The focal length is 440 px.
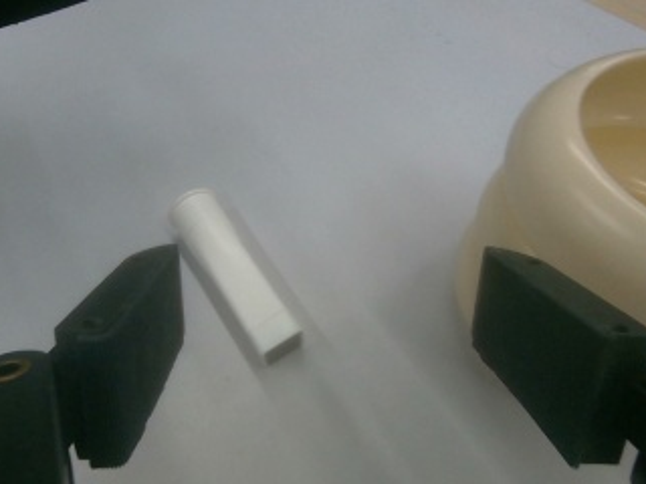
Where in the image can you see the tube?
[235,273]

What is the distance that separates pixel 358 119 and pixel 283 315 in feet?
0.492

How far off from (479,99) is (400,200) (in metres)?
0.100

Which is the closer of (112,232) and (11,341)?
(11,341)

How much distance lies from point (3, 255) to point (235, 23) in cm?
23.7

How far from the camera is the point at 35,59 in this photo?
0.316 metres

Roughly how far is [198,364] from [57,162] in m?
0.165

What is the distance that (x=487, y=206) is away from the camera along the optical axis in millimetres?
170

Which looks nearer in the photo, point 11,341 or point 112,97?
point 11,341

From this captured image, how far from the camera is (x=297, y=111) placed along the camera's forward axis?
0.283 metres

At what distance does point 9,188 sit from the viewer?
0.247m

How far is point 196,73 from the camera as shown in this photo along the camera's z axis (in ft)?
1.002

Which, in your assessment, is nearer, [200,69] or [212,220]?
[212,220]

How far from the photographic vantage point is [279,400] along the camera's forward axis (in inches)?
7.23

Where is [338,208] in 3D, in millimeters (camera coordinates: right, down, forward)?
(8, -18, 240)

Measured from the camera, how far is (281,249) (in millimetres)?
226

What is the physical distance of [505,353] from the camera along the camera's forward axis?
0.082 meters

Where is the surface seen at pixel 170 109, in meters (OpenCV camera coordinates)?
(-0.102, -0.088, 0.285)
